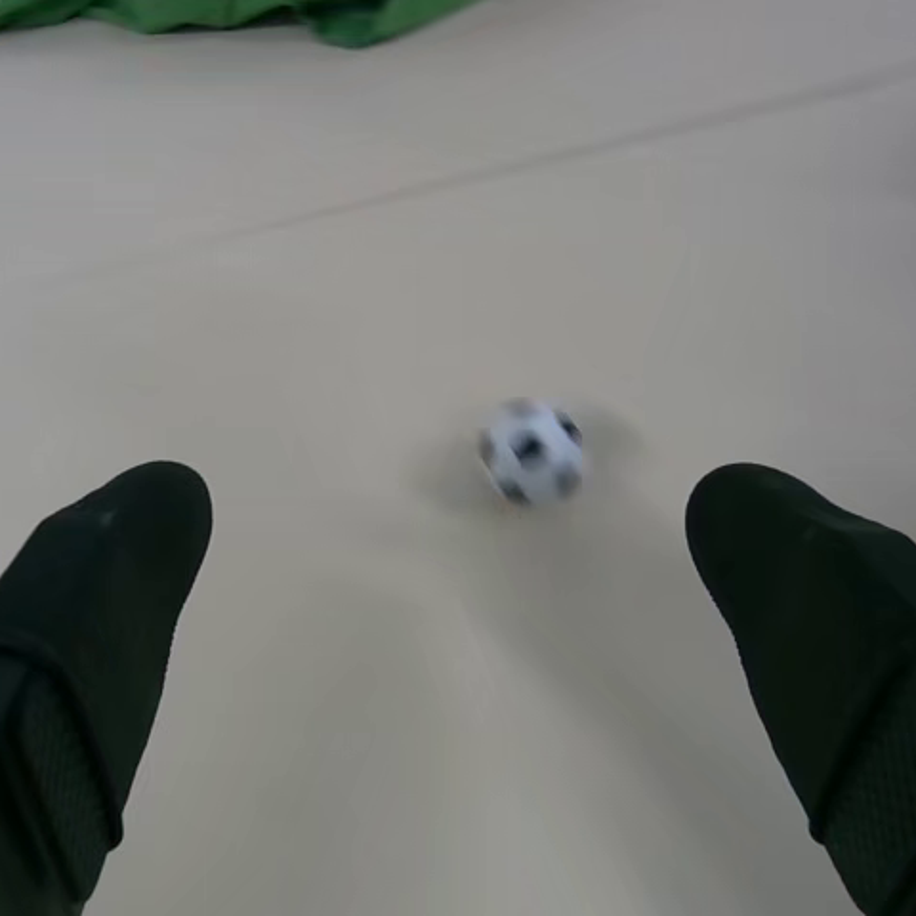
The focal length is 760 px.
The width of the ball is 0.9 in.
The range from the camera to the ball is 6.7 in.
